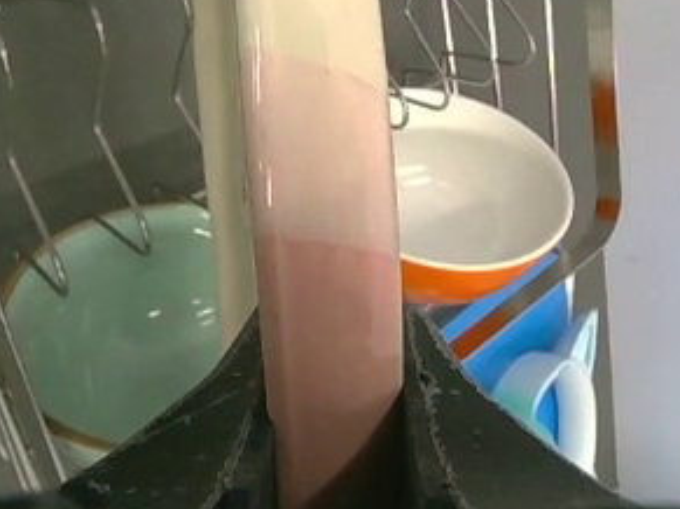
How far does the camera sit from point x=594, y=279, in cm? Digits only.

68.5

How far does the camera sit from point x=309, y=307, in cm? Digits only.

9.4

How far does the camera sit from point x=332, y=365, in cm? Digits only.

9.7

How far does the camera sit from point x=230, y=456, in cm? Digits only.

8.7

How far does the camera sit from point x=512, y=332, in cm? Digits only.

59.6

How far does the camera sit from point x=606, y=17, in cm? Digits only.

60.0

